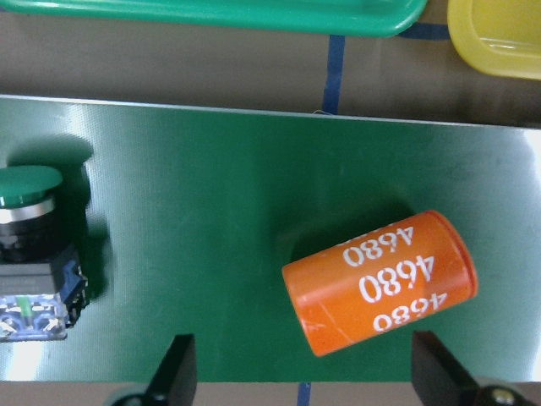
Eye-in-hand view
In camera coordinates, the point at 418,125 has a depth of 19.2 cm.
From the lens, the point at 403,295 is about 17.1 cm away.
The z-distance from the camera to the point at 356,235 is 20.4 cm.
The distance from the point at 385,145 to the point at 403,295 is 7.2 cm.
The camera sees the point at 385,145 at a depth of 19.4 cm.
